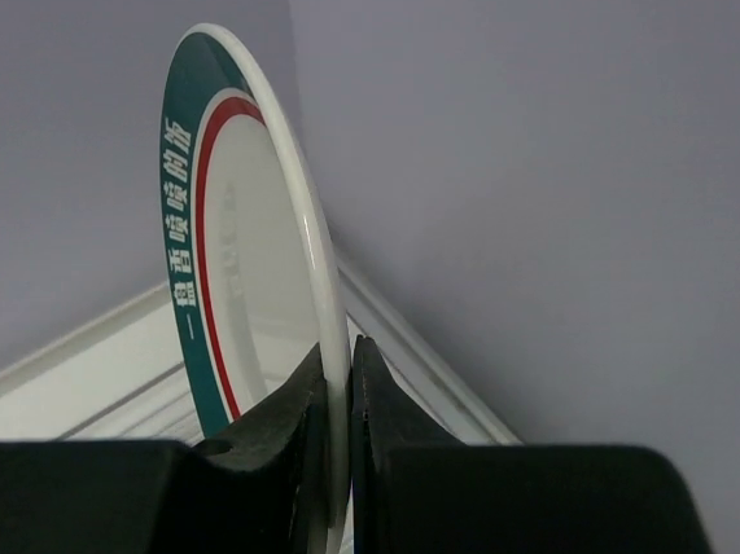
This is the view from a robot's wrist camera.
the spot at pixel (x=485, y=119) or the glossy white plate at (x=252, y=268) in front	glossy white plate at (x=252, y=268)
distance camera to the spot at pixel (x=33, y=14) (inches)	14.1
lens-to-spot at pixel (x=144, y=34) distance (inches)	16.2
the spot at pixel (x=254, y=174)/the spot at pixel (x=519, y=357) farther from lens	spot at pixel (x=519, y=357)
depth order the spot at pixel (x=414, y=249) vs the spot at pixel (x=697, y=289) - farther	spot at pixel (x=414, y=249)
